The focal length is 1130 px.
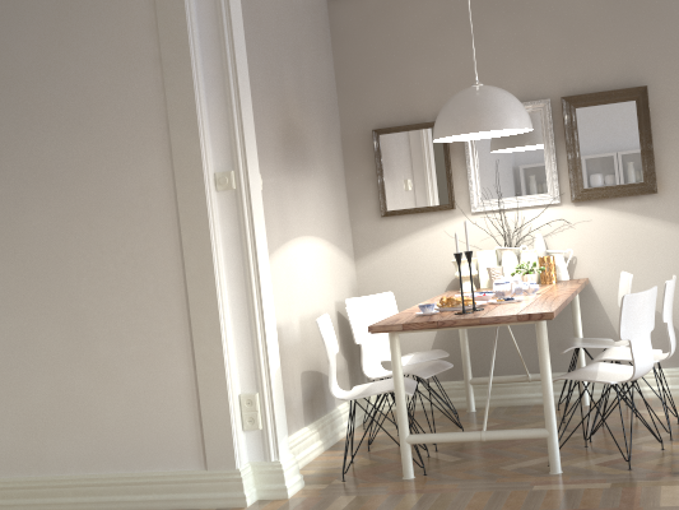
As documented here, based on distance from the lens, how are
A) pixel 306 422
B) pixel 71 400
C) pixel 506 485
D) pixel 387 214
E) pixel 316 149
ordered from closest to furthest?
1. pixel 506 485
2. pixel 71 400
3. pixel 306 422
4. pixel 316 149
5. pixel 387 214

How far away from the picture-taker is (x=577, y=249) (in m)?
6.88

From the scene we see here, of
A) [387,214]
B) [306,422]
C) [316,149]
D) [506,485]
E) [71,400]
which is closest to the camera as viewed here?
[506,485]

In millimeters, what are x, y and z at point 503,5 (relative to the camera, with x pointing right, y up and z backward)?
(1003, 1521, -6928)

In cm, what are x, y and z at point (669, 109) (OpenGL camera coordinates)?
(194, 86, -669)

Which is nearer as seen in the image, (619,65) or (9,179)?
(9,179)

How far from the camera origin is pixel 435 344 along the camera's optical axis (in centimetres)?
717

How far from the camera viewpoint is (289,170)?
6.24 metres

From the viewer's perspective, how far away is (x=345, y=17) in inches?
284

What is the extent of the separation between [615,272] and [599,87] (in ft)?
3.65

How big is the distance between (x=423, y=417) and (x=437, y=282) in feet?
2.81

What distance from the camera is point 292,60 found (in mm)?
6462

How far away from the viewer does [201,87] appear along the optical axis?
514cm

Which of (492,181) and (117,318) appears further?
(492,181)

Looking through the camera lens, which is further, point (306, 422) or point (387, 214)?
point (387, 214)

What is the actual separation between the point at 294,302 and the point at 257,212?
0.97m

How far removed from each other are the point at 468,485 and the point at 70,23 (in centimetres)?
281

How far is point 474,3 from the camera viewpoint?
698 centimetres

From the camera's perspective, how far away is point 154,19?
5.15 m

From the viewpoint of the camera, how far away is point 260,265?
5.24 m

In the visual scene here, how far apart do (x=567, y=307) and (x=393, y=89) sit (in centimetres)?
174

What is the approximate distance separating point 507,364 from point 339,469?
176cm

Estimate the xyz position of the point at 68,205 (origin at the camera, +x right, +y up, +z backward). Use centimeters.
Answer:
(-128, 23, -533)
